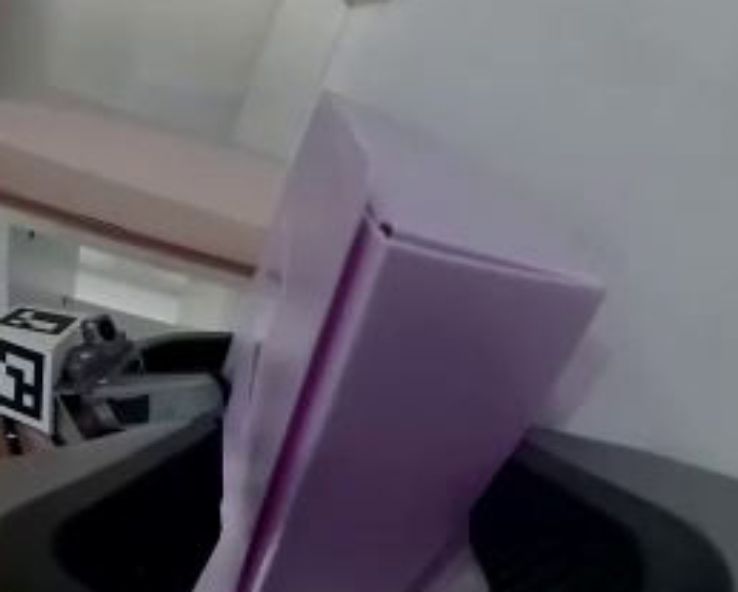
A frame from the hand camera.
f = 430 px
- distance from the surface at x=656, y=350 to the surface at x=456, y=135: 129 mm
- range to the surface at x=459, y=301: 64 mm
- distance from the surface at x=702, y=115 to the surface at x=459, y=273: 81 mm
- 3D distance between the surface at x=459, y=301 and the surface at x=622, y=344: 60 mm
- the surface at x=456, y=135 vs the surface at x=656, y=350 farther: the surface at x=456, y=135
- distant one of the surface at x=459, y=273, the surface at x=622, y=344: the surface at x=622, y=344
